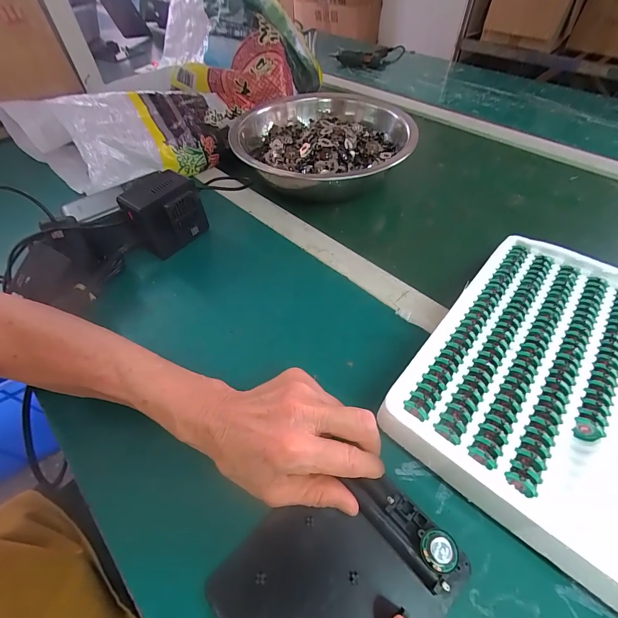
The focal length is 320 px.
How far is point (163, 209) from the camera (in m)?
0.35
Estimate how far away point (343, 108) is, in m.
0.45
